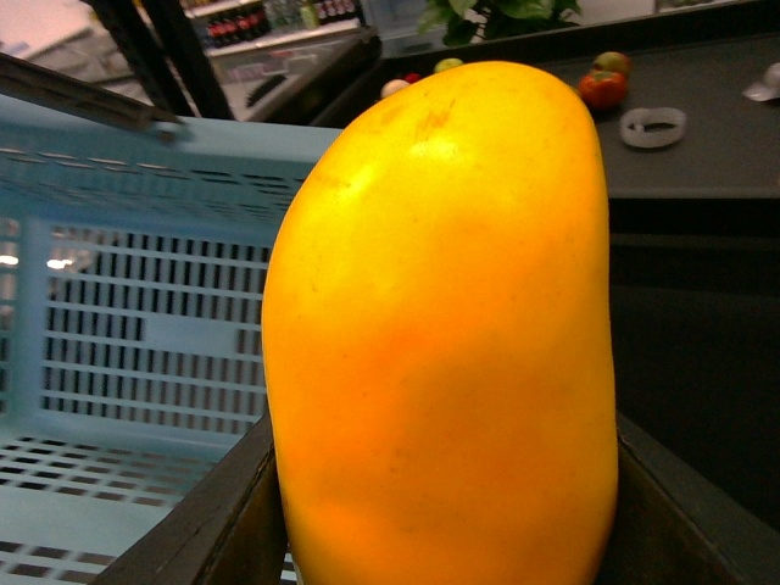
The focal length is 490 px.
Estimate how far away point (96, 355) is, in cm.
43.8
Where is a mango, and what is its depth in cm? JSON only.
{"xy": [436, 344], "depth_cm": 6.1}
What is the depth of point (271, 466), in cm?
7.4
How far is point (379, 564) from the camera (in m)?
0.065
